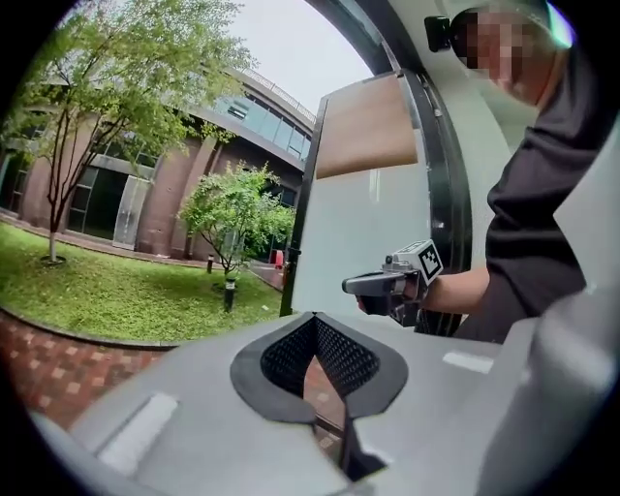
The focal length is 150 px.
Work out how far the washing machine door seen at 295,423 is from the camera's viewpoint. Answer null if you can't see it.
null
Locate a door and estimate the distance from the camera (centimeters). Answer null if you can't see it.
363,218, 67 centimeters
